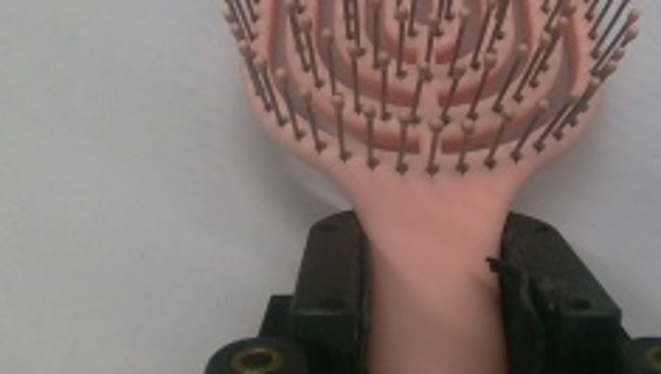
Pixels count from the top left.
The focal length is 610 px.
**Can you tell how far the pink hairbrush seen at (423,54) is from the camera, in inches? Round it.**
Maybe 4 in.

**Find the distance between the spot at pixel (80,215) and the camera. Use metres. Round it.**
0.12 m, roughly.

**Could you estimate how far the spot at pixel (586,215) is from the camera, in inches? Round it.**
Close to 4 in.

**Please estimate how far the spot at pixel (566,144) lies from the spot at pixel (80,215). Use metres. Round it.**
0.09 m or so.

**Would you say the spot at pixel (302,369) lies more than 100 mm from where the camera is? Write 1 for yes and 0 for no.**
0

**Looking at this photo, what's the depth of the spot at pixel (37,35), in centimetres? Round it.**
Close to 14 cm.

